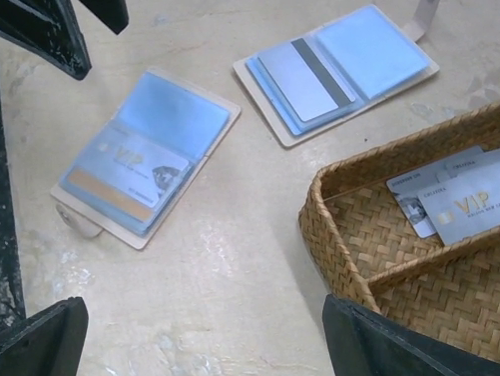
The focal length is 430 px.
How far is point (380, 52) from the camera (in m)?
0.394
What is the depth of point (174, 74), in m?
0.422
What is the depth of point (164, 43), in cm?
44.4
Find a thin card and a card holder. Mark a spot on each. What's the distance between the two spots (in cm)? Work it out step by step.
Thin card: pixel (471, 203), depth ~ 33.1 cm
Card holder: pixel (124, 181), depth ~ 36.8 cm
Gap across the image ~ 27.5 cm
Depth gap = 36.8 - 33.1 = 3.7 cm
Total distance = sqrt(gap across the image**2 + depth gap**2) = sqrt(27.5**2 + 3.7**2) = 27.7 cm
